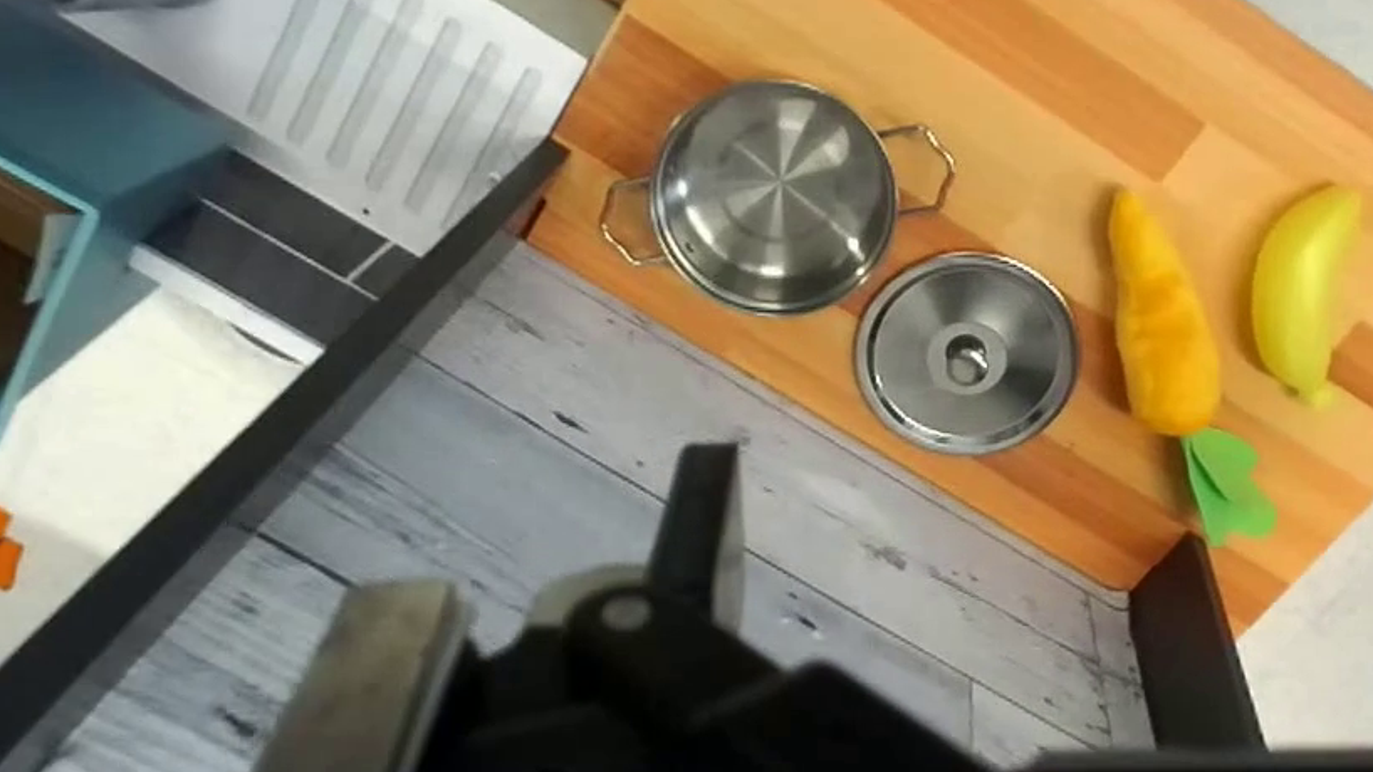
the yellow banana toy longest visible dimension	3.3 inches
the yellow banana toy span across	1.5 inches
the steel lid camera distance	21.3 inches
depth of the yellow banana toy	19.6 inches
